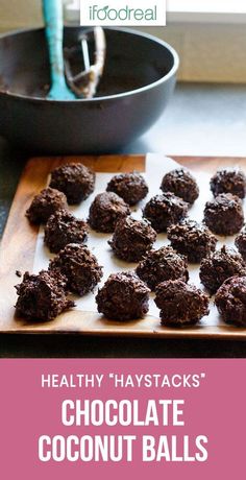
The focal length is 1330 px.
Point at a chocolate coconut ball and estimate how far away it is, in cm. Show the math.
Location: (42, 296)
Endpoints: (16, 306), (65, 286)
Apparent size = sqrt((65 - 16)^2 + (306 - 286)^2) = 53 px
True size ≈ 3.7 cm
Depth = focal length * true size / apparent size = 1330 * 3.7 / 53 = 92.8 cm
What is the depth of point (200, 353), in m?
0.910
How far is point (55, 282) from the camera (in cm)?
94.4
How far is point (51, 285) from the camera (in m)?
0.933
